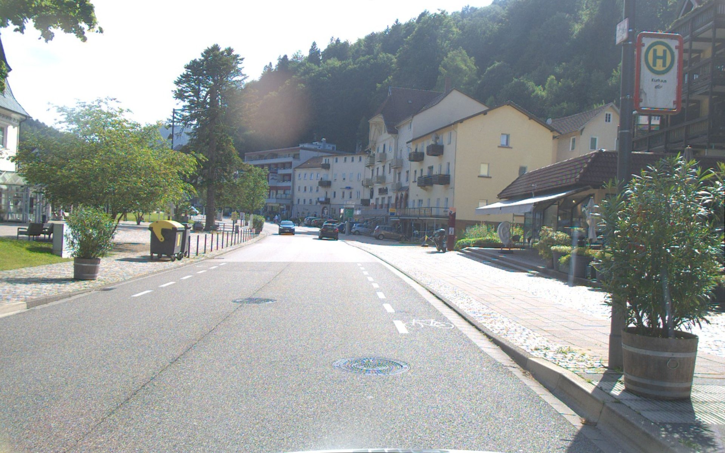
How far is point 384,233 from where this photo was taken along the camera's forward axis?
70.0 meters

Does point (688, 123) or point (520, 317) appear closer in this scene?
point (520, 317)

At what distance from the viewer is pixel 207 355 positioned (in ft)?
23.3

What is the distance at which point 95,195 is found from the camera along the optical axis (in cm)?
2556

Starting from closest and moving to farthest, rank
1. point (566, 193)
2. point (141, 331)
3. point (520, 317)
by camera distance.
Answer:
point (141, 331) < point (520, 317) < point (566, 193)

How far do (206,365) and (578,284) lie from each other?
41.3 feet

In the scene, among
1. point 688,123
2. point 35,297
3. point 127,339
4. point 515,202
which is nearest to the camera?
point 127,339

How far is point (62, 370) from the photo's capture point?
6.29 metres

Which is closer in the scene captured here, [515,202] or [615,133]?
[515,202]

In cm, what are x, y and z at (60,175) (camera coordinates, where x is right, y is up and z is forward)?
(-1156, 170, 2286)

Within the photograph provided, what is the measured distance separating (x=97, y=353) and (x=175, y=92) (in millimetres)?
53480

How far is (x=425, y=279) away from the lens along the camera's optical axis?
683 inches

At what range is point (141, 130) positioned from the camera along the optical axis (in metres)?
27.8

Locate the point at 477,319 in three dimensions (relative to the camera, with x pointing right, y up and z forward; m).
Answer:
(1.81, -1.53, 10.11)

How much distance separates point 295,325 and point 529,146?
6089cm

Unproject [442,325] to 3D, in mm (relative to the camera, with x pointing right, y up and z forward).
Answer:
(1145, -1524, 9460)

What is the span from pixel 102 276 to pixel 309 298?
6.99 m

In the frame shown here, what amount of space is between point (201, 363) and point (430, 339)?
3.15 metres

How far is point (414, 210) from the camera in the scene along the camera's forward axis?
70.1m

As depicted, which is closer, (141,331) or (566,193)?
(141,331)

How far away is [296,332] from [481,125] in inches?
2326

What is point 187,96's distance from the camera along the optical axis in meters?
57.1

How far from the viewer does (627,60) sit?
6122 mm
